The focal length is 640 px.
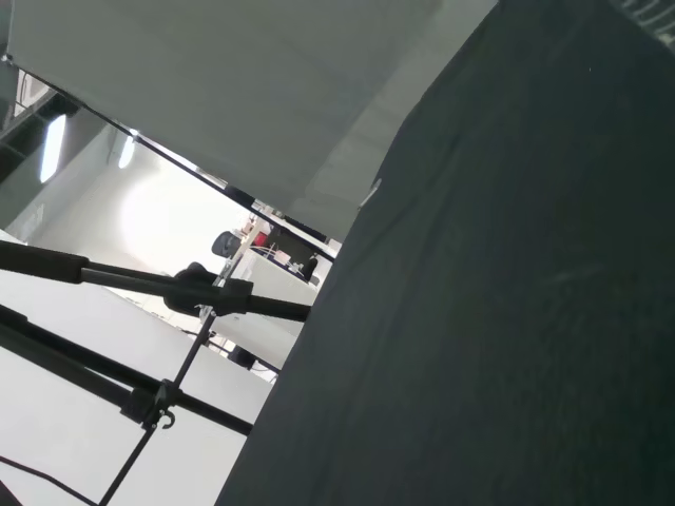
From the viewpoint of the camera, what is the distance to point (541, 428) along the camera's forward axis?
183 millimetres

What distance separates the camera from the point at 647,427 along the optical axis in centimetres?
14.7

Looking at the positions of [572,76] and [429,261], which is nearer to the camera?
[572,76]

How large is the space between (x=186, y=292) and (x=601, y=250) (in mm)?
528

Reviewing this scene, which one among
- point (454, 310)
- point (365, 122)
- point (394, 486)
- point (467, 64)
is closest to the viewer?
point (394, 486)

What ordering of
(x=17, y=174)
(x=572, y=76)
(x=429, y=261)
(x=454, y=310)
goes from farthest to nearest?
(x=17, y=174) → (x=429, y=261) → (x=572, y=76) → (x=454, y=310)

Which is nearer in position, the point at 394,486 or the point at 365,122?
the point at 394,486

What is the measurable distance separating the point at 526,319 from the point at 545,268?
0.074 feet

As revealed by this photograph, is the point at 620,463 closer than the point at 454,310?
Yes

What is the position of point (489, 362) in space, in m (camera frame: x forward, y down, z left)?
(0.234, 0.039, -0.054)

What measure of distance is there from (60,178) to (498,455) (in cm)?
728.9

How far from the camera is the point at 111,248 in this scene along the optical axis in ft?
22.491

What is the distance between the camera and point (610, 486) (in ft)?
0.481

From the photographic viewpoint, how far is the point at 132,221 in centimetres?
695.1

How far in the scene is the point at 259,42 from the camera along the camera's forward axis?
1604mm

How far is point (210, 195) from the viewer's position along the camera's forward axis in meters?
7.107

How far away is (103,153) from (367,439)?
754.1 cm

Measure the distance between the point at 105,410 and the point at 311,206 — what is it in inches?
36.41

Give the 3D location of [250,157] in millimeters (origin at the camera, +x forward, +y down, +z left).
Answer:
(2058, -309, 287)

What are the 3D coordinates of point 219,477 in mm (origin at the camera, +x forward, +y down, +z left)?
(2208, 761, 410)

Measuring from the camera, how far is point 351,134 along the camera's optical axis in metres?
1.813

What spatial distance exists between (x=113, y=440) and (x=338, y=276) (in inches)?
63.31

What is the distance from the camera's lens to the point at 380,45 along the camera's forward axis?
1.508 metres
